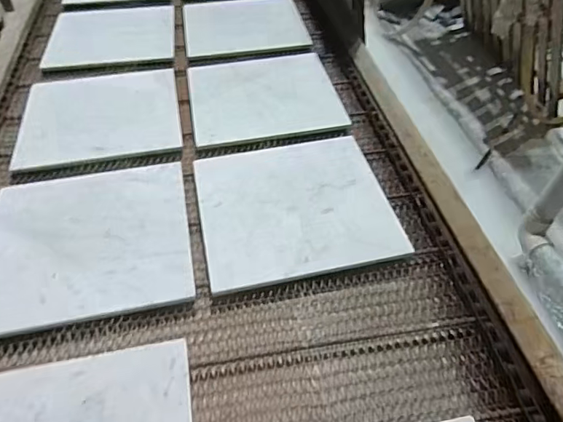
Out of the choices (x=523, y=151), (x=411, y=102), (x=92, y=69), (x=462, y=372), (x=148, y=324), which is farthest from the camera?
(x=411, y=102)

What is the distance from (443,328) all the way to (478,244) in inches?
6.45

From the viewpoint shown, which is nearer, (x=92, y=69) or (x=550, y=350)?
(x=550, y=350)

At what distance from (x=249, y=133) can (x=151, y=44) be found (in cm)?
44.8

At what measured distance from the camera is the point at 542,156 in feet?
6.621

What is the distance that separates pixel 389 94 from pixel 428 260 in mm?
444

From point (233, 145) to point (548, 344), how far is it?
0.612 meters

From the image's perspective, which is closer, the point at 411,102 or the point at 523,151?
the point at 523,151

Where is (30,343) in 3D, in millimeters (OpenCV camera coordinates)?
(-330, 174, 670)

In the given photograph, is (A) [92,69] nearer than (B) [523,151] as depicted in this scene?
Yes

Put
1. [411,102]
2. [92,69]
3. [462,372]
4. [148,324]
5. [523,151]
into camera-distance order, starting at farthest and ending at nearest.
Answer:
[411,102]
[523,151]
[92,69]
[148,324]
[462,372]

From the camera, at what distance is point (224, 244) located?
2.474 ft

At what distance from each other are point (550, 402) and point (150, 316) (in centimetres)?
51.5

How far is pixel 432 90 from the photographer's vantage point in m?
2.302

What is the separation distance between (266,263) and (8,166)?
1.745ft

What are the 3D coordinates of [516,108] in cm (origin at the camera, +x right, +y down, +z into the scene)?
(102.8, -44.7, 214.6)

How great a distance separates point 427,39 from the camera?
2.685 m

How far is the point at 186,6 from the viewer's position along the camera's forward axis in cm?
139.5

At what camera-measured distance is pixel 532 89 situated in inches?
83.73

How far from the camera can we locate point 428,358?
637 mm

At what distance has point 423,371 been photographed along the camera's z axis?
62.8 centimetres

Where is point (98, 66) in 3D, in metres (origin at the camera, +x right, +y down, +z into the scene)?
(-0.418, -0.331, 1.162)

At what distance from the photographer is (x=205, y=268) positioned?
74.2cm
